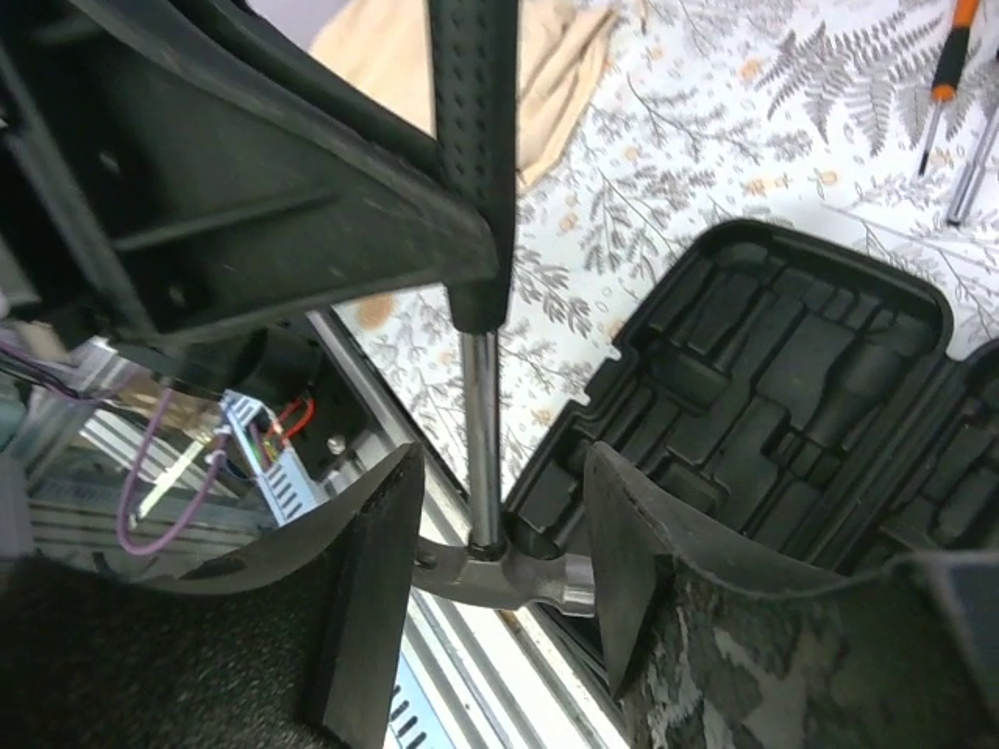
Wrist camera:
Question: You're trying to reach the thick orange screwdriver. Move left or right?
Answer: right

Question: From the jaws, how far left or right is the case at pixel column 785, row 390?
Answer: right: 0.151 m

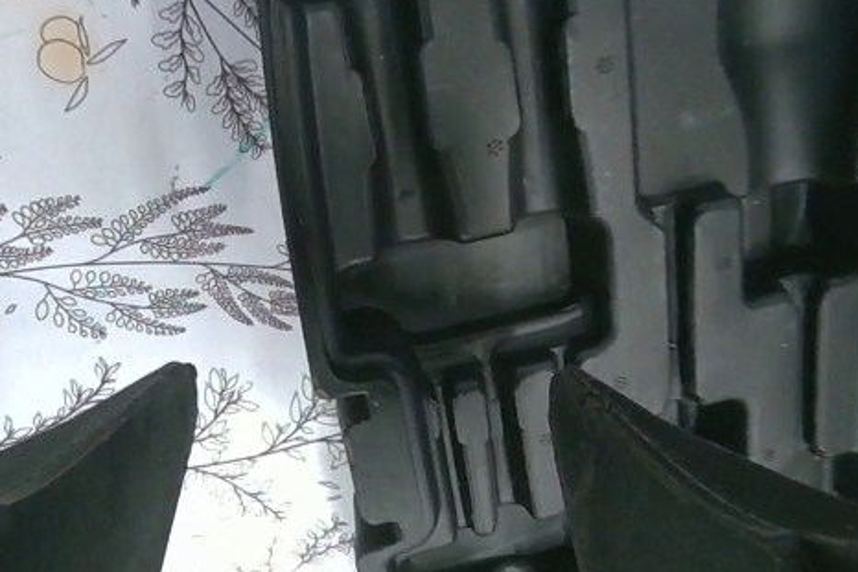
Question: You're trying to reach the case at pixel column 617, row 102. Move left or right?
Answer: right

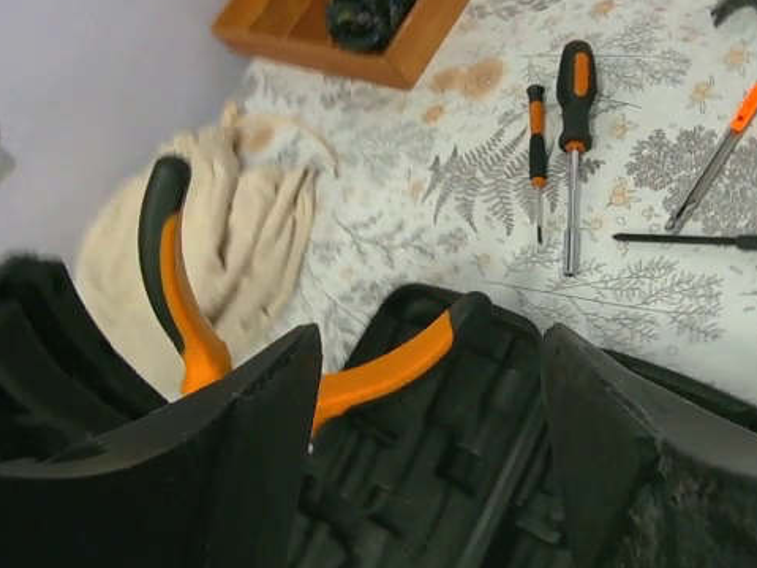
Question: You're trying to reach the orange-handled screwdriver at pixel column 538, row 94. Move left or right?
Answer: right

